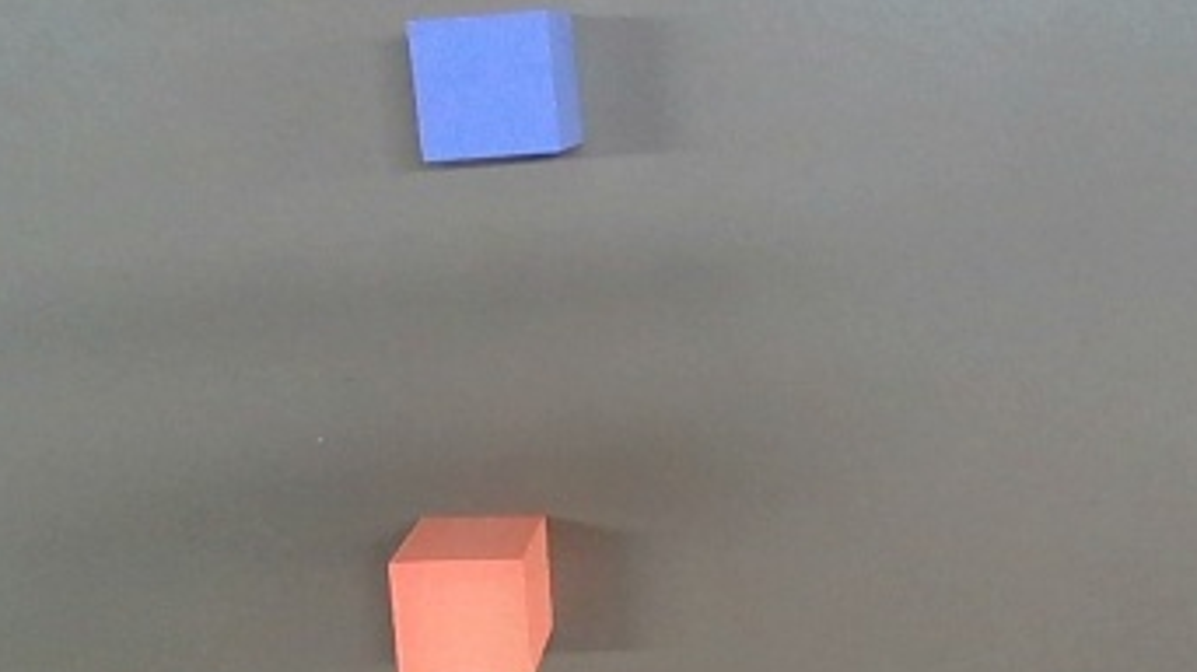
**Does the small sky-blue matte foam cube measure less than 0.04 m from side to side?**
No

